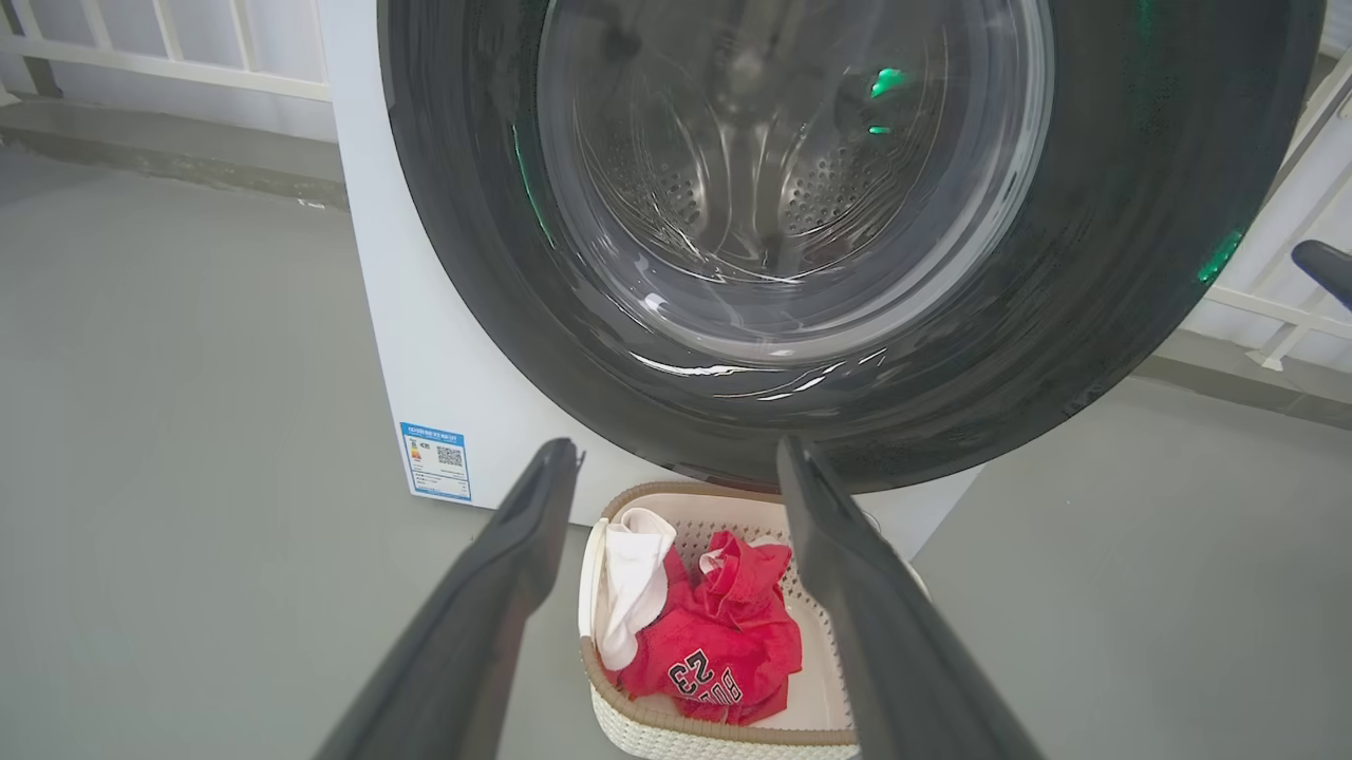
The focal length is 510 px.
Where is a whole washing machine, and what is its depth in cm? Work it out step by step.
Location: (964, 196)
Endpoints: (364, 277), (1215, 277)
Apparent span = 1215 - 364 = 851 px
Physical span ≈ 60.2 cm
Distance = focal length × physical span / apparent span = 510 × 60.2 / 851 = 36.1 cm
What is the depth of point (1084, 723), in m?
0.565
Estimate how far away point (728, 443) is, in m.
0.471
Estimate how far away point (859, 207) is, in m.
0.397
